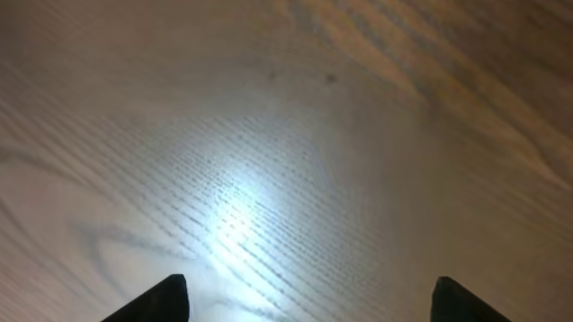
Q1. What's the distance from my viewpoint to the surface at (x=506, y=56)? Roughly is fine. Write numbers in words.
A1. twenty centimetres

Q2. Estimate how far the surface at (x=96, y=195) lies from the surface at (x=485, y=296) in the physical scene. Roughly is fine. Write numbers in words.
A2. twenty-nine centimetres

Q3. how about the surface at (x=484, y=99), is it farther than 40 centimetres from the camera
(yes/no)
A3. no

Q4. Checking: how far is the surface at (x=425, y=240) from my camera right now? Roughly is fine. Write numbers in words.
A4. twenty-three centimetres

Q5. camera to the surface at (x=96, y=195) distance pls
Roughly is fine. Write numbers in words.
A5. twenty-eight centimetres

